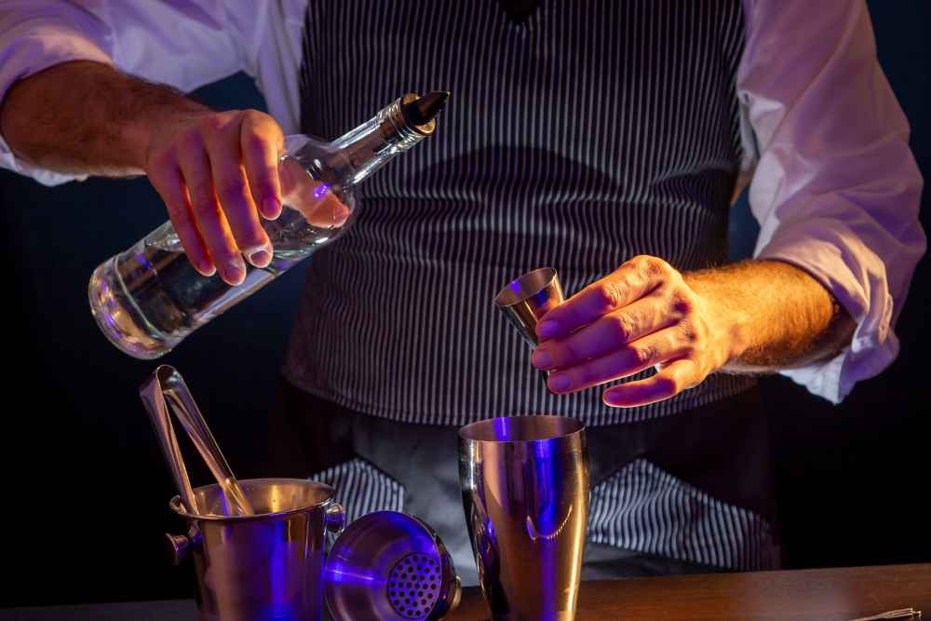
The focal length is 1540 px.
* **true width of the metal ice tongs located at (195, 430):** 3.3 centimetres
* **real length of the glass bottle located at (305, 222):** 32.4 centimetres
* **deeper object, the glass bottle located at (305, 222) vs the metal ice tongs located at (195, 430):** the glass bottle
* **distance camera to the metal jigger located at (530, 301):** 101.8 centimetres
